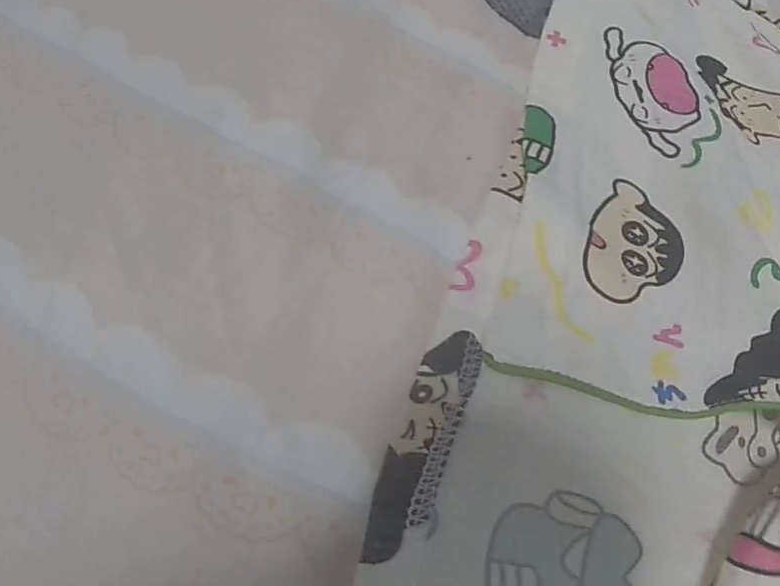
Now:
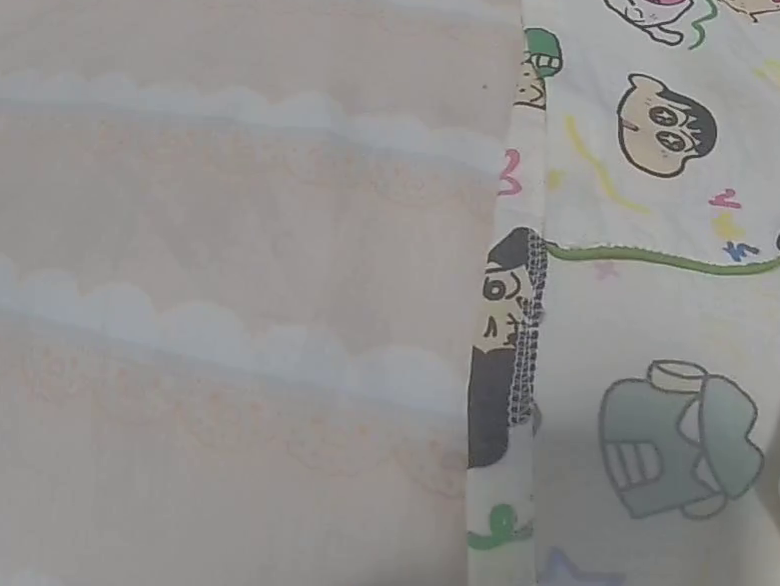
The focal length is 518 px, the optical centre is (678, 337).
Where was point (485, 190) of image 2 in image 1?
[439, 278]
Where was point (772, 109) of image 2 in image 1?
[741, 254]
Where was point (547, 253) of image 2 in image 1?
[482, 362]
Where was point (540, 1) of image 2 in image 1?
[550, 77]
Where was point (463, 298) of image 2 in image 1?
[391, 391]
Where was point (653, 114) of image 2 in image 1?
[626, 229]
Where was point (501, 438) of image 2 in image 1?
[396, 539]
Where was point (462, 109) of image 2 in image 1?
[440, 180]
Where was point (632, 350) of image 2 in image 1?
[539, 474]
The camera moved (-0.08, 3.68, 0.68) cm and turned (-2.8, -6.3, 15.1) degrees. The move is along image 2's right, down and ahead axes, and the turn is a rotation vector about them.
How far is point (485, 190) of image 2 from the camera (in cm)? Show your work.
In image 1: (439, 278)
Lens distortion: too large to triangulate
Depth by eye ≈ 14.9 cm
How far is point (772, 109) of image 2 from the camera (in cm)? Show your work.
In image 1: (741, 254)
Lens distortion: too large to triangulate
Depth by eye ≈ 19.0 cm
